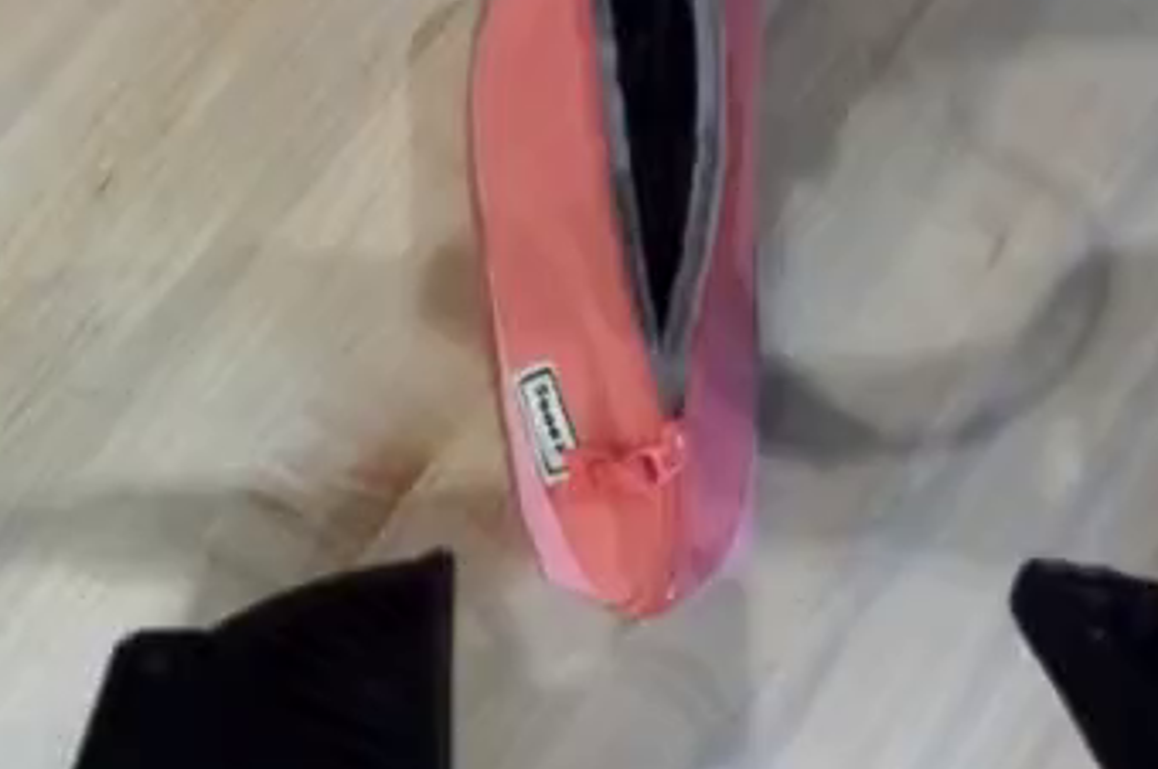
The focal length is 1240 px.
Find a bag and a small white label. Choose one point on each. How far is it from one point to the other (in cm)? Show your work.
Bag: at (584, 369), depth ≈ 36.3 cm
Small white label: at (553, 437), depth ≈ 38.7 cm
Difference across the image ≈ 2.0 cm
Depth difference = 38.7 − 36.3 = 2.4 cm
Distance = √(difference across the image² + depth difference²) = √(2.0² + 2.4²) = 3.1 cm
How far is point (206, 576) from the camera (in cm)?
41.5
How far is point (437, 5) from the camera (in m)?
0.444
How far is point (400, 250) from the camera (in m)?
0.434
